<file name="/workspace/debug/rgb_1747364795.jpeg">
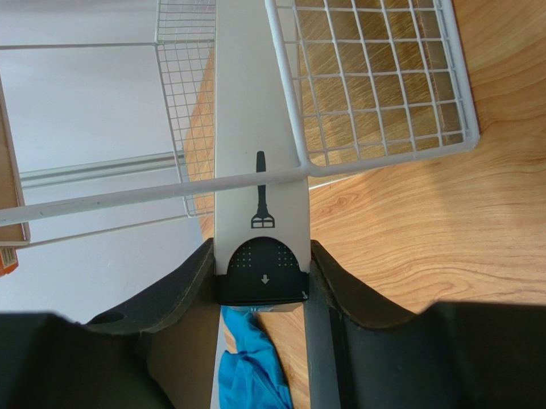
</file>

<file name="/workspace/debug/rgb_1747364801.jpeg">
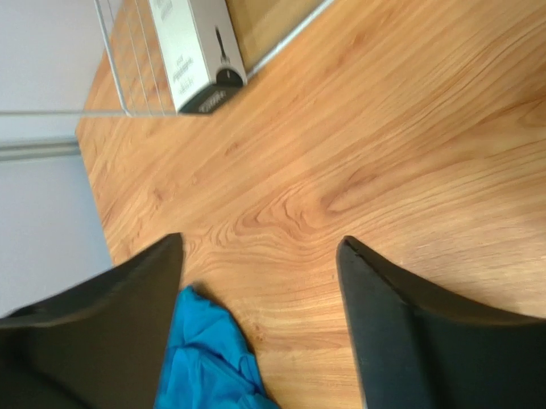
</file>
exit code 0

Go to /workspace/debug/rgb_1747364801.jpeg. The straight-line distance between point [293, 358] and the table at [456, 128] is 230 millimeters.
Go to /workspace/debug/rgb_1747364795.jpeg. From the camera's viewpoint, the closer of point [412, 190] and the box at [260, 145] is the box at [260, 145].
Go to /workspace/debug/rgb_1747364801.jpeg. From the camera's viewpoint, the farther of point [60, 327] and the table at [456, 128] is the table at [456, 128].
